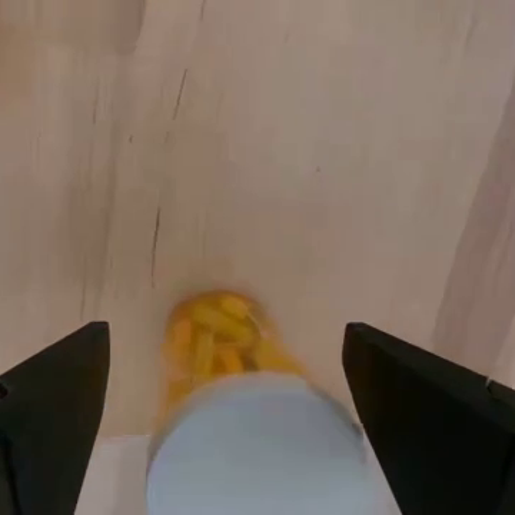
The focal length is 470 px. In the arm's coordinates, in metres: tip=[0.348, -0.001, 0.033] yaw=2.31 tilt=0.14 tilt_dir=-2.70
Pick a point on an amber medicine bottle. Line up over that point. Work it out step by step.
Amber medicine bottle: at (243, 408)
Going straight down, the gripper lands at: (235, 339)
Offset right in the picture ~ -0.003 m
Offset up in the picture ~ -0.002 m
Picture right, in the arm's axes = (cos(yaw), sin(yaw)) = (cos(2.31), sin(2.31)) = (-0.674, 0.739)
Picture up, in the arm's axes = (-sin(yaw), cos(yaw)) = (-0.739, -0.674)
Move = offset right * picture right + offset up * picture up = -0.003 * (-0.674, 0.739) + (-0.002) * (-0.739, -0.674) = (0.004, -0.001) m
Target = tip + move = (0.348, -0.001) + (0.004, -0.001) = (0.352, -0.002) m
Distance to move = sqrt(0.004**2 + (-0.001)**2) = 0.004 m
Lined up before the move (within 0.02 m)? 0.004 < 0.02, so yes
